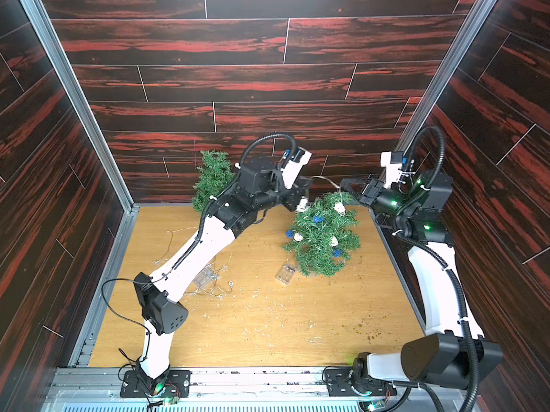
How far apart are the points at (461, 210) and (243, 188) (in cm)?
68.4
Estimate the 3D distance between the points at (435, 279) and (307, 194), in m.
0.334
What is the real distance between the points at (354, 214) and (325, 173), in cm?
39.0
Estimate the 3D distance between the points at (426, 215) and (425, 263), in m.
0.119
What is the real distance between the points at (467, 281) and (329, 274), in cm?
37.6
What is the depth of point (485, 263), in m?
0.675
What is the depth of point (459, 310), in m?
0.418
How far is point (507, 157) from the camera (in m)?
0.620
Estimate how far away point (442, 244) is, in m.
0.492
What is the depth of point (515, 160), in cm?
59.9
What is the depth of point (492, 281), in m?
0.659
